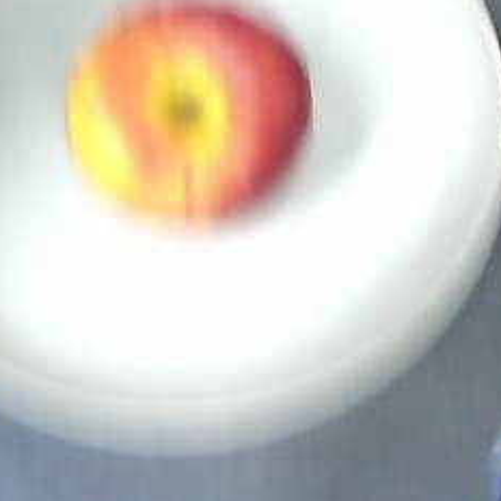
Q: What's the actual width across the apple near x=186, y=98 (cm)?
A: 6.2 centimeters.
